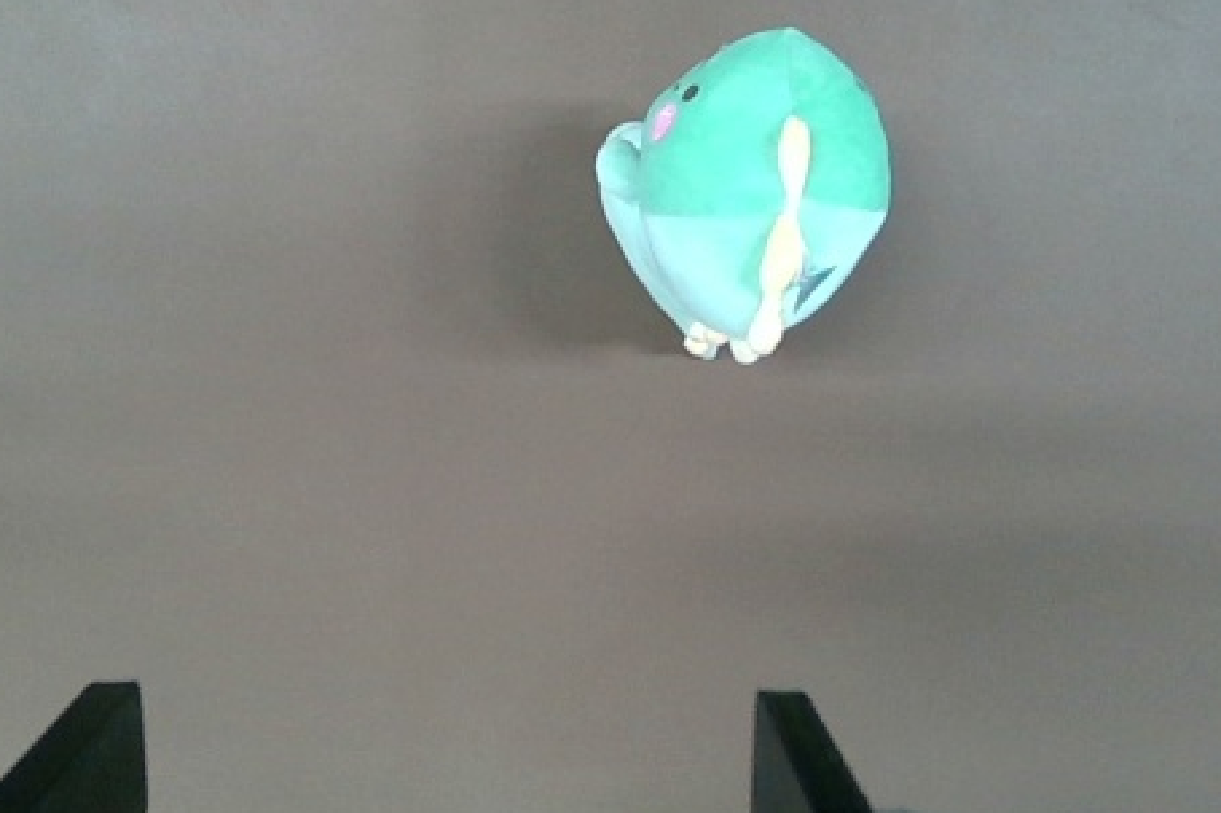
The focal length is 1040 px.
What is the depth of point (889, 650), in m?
0.616
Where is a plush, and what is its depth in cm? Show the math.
Location: (744, 191)
Edge pixels: (669, 85), (835, 290)
Span in the image = √((835 - 669)² + (290 - 85)²) = 264 px
Real span ≈ 10.8 cm
Depth = focal length × real span / span in the image = 1040 × 10.8 / 264 = 42.5 cm
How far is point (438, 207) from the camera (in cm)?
58.1
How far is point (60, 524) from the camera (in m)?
0.613
